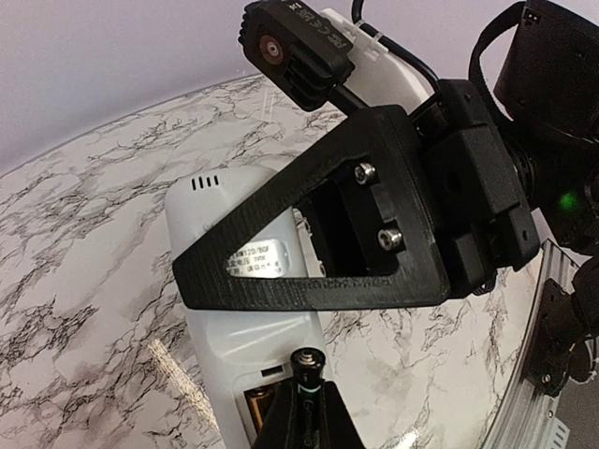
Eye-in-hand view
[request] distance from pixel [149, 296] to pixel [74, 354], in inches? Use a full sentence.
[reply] The distance of pixel [149, 296] from pixel [74, 354] is about 3.9 inches.
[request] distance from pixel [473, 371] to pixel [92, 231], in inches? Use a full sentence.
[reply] The distance of pixel [473, 371] from pixel [92, 231] is about 18.5 inches.
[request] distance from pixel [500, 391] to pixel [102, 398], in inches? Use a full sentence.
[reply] The distance of pixel [500, 391] from pixel [102, 398] is about 16.1 inches.
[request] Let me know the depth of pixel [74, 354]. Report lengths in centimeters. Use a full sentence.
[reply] Pixel [74, 354] sits 23.0 centimeters from the camera.
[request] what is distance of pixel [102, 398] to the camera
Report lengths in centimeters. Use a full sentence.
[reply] Pixel [102, 398] lies at roughly 21.3 centimeters from the camera.
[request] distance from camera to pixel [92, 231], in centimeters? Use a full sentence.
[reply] Pixel [92, 231] appears at a camera distance of 32.1 centimeters.
